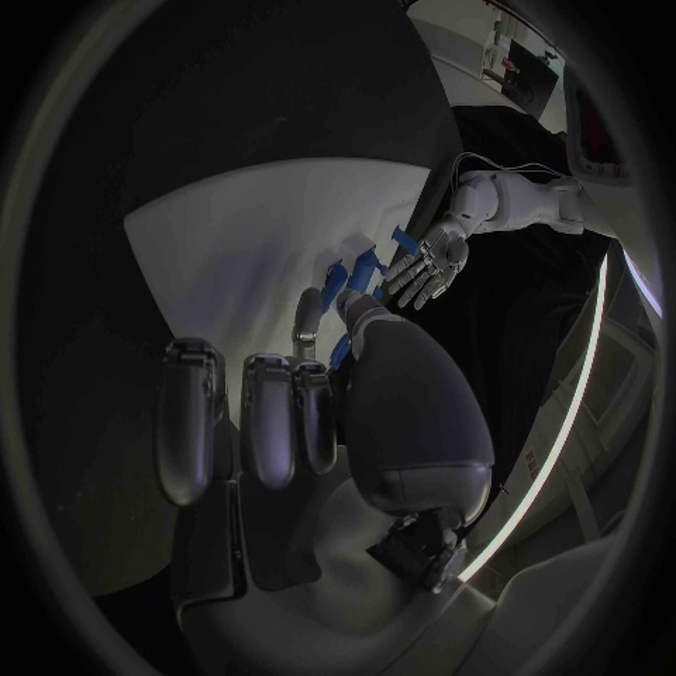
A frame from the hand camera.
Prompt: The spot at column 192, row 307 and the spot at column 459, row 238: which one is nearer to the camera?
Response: The spot at column 192, row 307.

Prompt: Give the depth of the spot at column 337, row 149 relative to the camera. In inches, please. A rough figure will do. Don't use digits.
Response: Four inches.

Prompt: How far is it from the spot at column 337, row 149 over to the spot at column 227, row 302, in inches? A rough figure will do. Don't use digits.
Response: Four inches.

